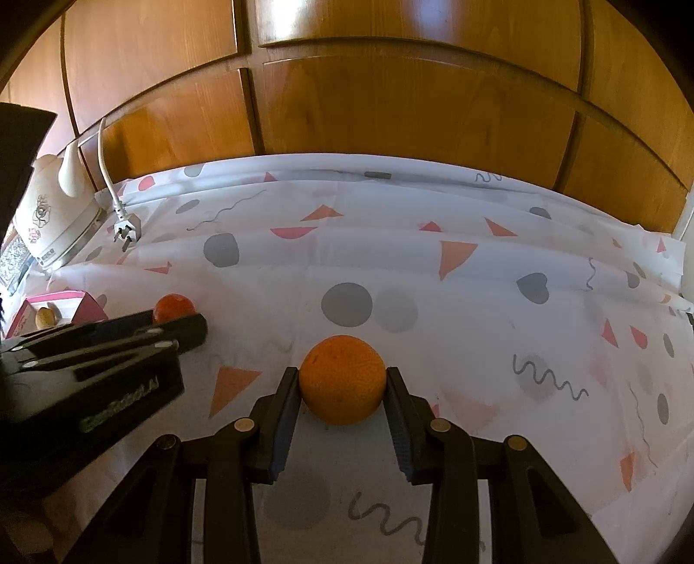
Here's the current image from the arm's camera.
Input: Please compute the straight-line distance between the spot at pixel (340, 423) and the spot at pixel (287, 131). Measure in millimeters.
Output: Somewhere around 296 millimeters.
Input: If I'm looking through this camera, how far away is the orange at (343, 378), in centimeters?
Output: The depth is 9.8 centimeters.
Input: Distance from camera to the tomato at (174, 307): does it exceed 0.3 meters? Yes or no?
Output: no
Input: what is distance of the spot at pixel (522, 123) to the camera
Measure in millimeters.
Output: Depth: 196 millimeters.
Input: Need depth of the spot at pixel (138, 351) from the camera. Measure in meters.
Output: Looks like 0.072 meters.
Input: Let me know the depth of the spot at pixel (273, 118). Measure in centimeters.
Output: The depth is 24.4 centimeters.
